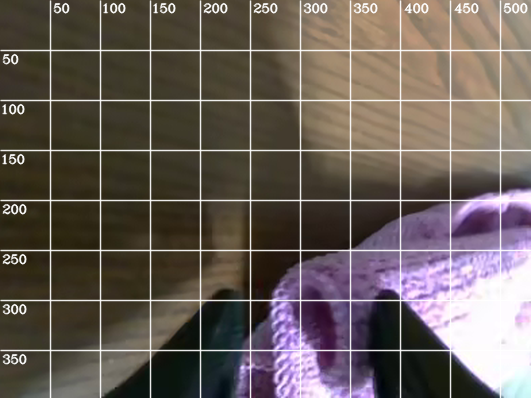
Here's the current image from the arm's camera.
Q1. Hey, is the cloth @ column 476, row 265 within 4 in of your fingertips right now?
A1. yes

